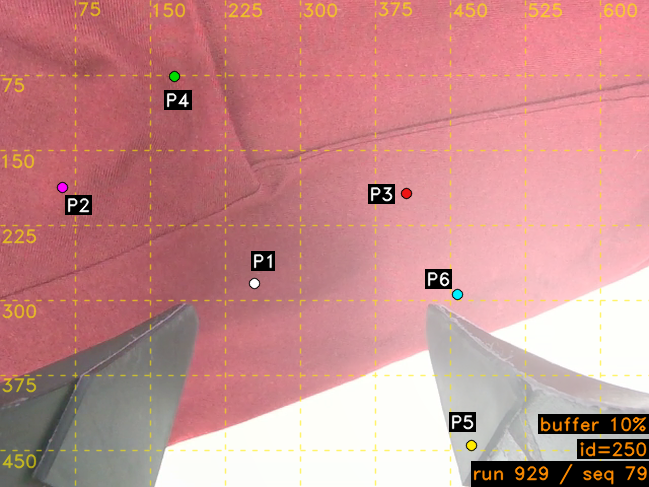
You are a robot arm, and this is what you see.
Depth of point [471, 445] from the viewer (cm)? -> Point [471, 445] sits about 10.2cm away.
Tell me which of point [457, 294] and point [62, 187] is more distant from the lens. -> Point [457, 294] is deeper.
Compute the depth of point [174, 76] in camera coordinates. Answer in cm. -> The camera is 13.6cm from point [174, 76].
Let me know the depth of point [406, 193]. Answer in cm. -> Depth: 17.8cm.
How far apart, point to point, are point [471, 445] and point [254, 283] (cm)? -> Approximately 10.7cm.
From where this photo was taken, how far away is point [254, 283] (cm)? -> Maybe 17.4cm.
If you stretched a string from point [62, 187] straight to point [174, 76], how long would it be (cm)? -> Best guess: 5.6cm.
